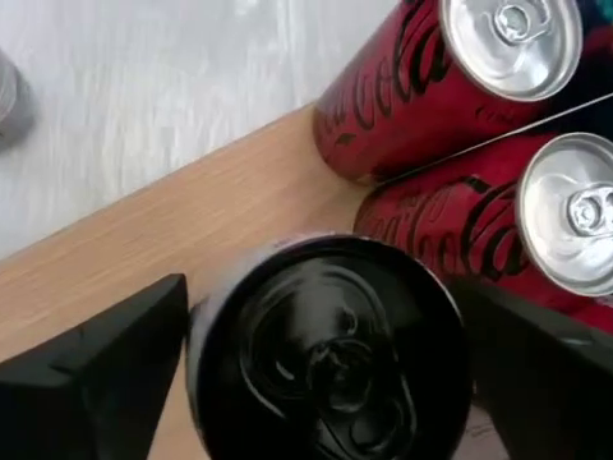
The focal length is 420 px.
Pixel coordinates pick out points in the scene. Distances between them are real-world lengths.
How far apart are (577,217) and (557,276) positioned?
21 millimetres

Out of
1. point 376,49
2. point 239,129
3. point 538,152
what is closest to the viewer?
point 538,152

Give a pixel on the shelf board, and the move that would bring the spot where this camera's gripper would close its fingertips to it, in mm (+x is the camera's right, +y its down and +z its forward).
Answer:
[129, 267], offset (-95, 1, 101)

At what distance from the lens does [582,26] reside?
15.4cm

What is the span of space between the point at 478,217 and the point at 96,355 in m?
0.125

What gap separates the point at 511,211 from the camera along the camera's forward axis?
137 millimetres

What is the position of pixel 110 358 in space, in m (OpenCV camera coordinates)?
(-0.031, 0.020, 0.064)

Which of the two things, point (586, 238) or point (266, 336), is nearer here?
point (266, 336)

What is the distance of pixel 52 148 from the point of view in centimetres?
24.5

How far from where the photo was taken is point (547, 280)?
13.7 cm

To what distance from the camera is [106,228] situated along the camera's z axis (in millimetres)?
209

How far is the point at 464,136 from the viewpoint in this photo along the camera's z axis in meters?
0.158

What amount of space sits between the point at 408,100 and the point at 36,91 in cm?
22.6

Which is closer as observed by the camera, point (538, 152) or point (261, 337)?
point (261, 337)

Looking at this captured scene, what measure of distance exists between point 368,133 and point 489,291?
10.3 cm

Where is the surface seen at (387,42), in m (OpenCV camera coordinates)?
(0.029, -0.068, 0.153)

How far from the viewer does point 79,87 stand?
0.253 m

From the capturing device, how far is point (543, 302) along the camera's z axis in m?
0.143
